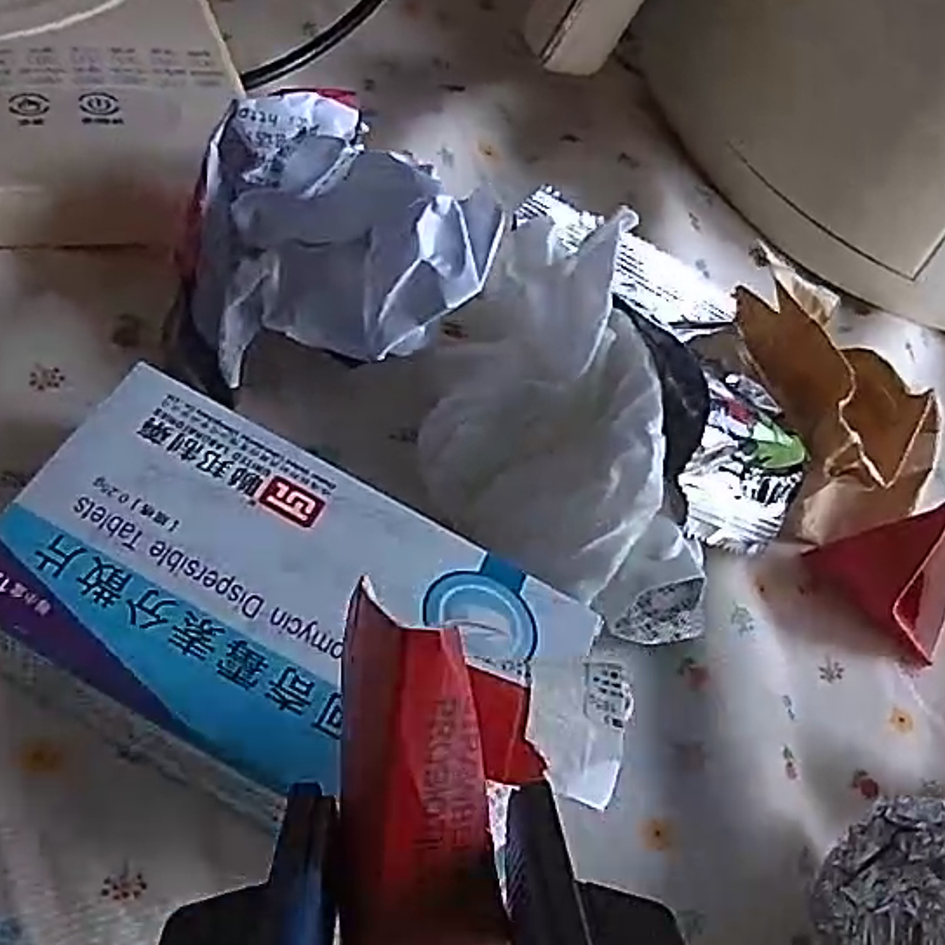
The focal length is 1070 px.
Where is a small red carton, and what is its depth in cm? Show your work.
Position in the image: (420, 839)
Edge pixels: (340, 813), (487, 805)
Span in the image = sqrt((487 - 340)**2 + (813 - 805)**2) = 147 px
Real span ~ 1.6 cm
Distance from the camera = focal length * real span / span in the image = 1070 * 1.6 / 147 = 11.6 cm
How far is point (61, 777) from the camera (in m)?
0.17
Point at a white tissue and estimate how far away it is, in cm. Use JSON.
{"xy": [554, 425], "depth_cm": 21.6}
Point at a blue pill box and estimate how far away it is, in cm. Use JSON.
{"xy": [241, 599], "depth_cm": 18.1}
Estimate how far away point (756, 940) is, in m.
0.19
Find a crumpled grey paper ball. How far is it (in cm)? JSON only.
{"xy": [345, 251], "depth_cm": 20.5}
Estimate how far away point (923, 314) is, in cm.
35.7
